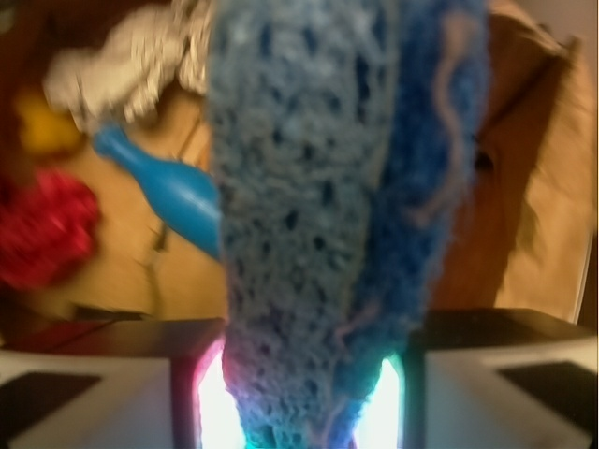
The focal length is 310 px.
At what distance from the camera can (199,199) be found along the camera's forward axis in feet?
0.511

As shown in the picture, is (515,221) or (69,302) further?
(69,302)

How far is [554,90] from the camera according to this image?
71 mm

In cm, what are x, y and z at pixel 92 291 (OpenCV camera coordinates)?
(-11.1, 3.6, 17.4)

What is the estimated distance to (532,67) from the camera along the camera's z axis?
0.078 meters

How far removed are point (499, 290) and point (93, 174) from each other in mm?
197

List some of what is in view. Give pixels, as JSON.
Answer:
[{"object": "blue sponge", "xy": [328, 235]}]

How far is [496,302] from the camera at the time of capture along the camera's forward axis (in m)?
0.082

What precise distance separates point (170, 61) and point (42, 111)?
0.074m

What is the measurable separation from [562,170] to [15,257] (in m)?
0.210

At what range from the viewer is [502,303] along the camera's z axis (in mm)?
81

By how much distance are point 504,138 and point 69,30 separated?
222 mm

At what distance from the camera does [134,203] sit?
175 millimetres

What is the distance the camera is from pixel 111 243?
0.175 m

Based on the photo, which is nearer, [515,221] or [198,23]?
[515,221]

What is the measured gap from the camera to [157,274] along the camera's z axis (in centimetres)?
17.9

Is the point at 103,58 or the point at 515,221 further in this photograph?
the point at 103,58

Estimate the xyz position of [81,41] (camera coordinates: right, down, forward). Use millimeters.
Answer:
(-112, -104, 159)
